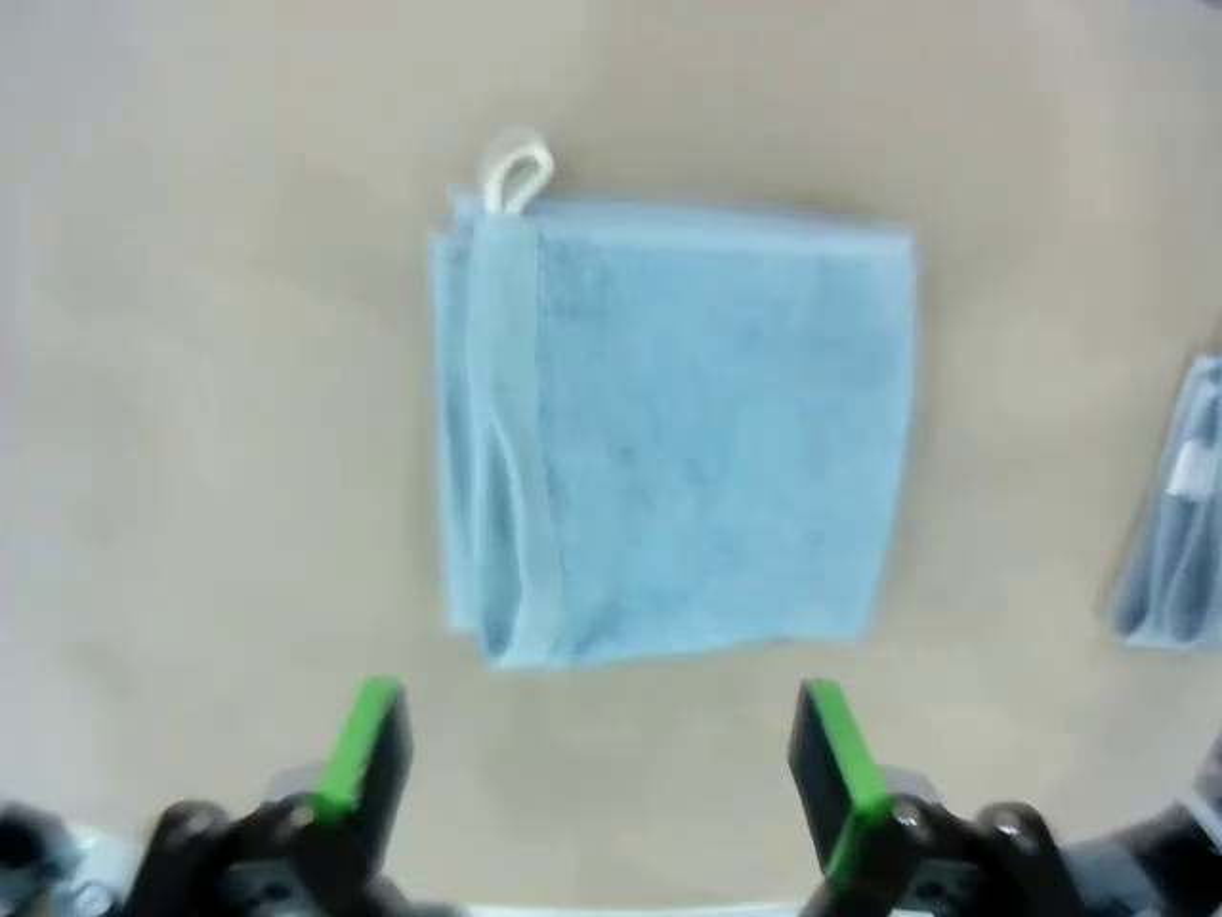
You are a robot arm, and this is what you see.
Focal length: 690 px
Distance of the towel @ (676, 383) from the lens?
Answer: approximately 262 mm
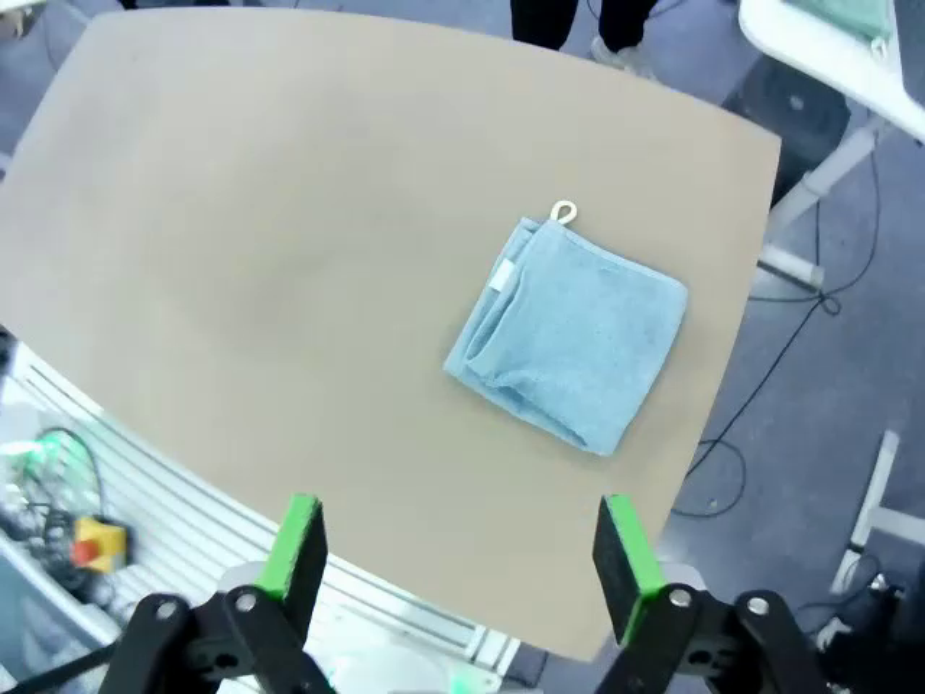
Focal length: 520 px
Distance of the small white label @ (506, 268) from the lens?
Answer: approximately 499 mm
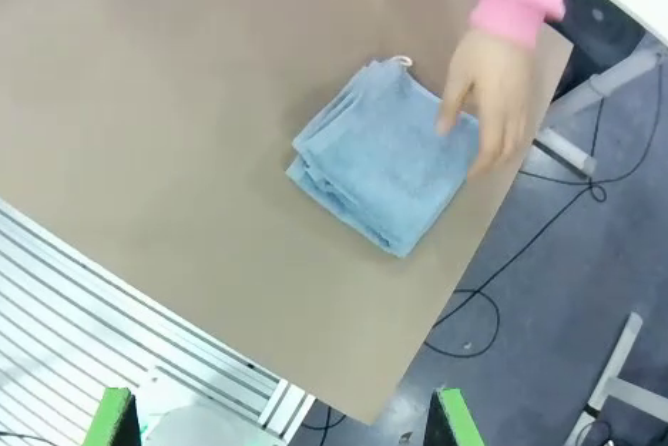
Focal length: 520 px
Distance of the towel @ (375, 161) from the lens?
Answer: approximately 565 mm
